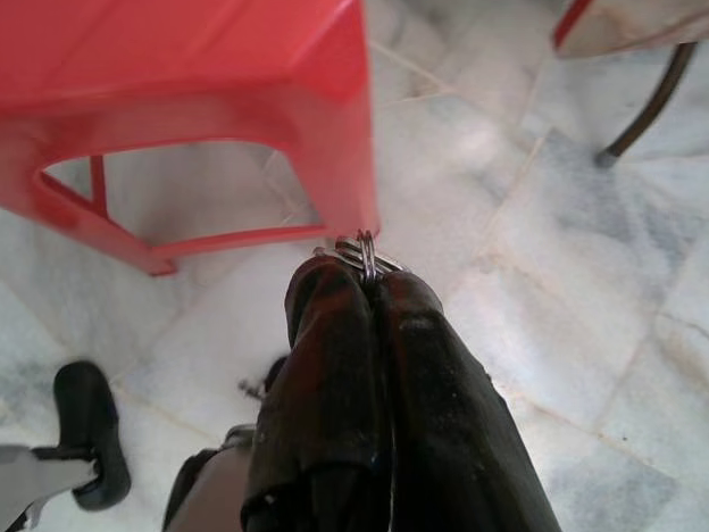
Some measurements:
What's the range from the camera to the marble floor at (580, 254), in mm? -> 668 millimetres.
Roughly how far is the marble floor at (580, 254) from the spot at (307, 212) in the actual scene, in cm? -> Around 40.1 centimetres.
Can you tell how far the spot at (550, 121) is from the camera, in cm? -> Somewhere near 67.7 centimetres.
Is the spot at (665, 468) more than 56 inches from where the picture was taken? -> no
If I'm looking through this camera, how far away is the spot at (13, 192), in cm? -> Maybe 28.5 centimetres.
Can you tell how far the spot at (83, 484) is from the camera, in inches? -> Roughly 22.3 inches from the viewpoint.
